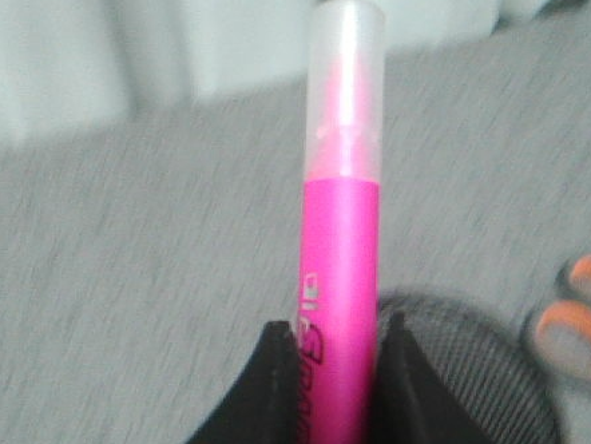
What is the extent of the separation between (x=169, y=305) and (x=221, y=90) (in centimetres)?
16.9

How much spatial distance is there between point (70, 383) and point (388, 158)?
0.729 feet

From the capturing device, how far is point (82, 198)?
390mm

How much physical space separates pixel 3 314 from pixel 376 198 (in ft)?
0.92

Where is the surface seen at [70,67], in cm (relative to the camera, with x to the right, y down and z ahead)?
(-13.0, -9.0, 39.1)

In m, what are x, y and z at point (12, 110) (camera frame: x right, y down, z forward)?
(-0.166, -0.066, 0.401)

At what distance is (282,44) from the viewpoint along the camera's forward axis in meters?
0.45

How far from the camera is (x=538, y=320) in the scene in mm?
341

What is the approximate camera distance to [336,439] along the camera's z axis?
0.330ft

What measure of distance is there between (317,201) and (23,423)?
0.25 metres

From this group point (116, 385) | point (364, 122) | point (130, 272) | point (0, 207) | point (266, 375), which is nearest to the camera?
point (266, 375)

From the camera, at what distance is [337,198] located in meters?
0.11

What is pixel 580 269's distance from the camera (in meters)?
0.36

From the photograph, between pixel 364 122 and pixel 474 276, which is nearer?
pixel 364 122

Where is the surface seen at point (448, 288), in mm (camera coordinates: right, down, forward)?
(83, 36, 354)

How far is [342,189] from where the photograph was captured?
112 millimetres

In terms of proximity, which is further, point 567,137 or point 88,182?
point 567,137

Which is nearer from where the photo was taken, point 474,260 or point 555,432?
point 555,432

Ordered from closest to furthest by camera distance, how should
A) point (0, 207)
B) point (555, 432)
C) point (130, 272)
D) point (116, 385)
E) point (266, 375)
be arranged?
point (266, 375) → point (555, 432) → point (116, 385) → point (130, 272) → point (0, 207)

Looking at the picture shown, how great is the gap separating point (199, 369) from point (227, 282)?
0.165 feet

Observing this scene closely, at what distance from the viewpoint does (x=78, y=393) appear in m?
0.32

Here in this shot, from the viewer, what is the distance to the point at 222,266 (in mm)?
361

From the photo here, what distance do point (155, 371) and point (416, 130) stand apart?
0.23 meters
